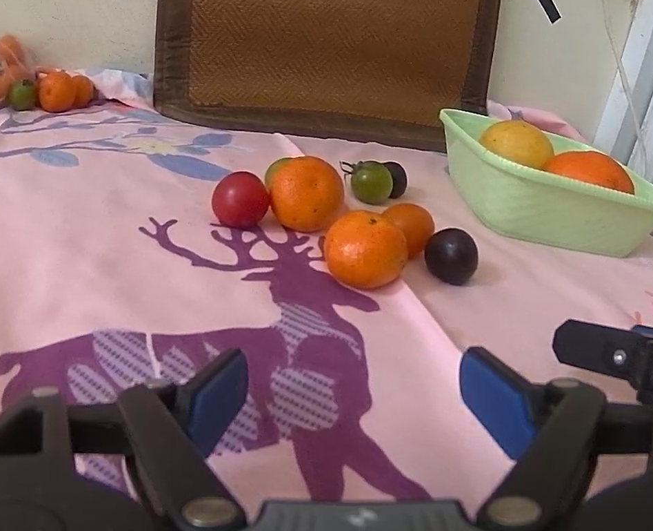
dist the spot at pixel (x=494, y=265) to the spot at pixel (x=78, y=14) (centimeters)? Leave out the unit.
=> 46.8
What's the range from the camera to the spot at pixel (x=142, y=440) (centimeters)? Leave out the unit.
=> 7.9
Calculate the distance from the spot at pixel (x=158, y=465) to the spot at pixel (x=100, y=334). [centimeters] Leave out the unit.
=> 12.4
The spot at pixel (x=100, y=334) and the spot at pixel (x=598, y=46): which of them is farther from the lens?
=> spot at pixel (x=598, y=46)
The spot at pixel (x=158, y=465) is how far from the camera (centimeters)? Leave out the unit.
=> 7.2
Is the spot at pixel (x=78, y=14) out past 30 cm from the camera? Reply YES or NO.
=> YES.
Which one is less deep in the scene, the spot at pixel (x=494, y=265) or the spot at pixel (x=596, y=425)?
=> spot at pixel (x=596, y=425)
